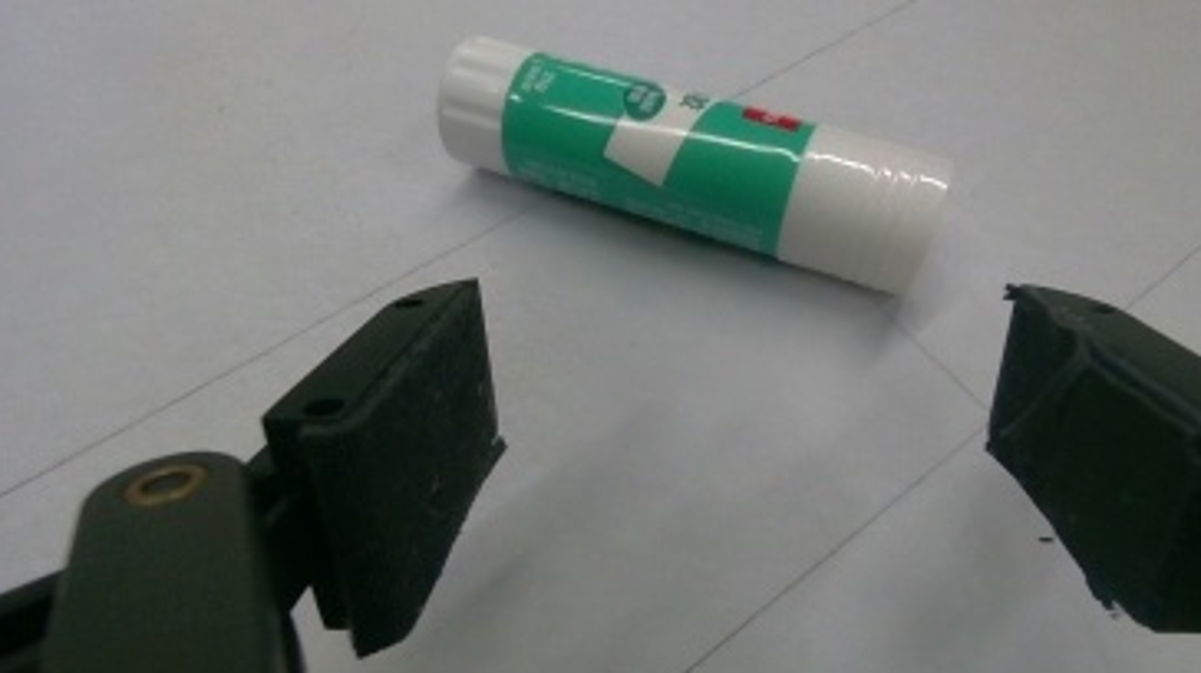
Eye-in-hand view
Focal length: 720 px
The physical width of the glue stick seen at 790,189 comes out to 2.4 centimetres.
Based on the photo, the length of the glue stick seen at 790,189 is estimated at 9.5 centimetres.
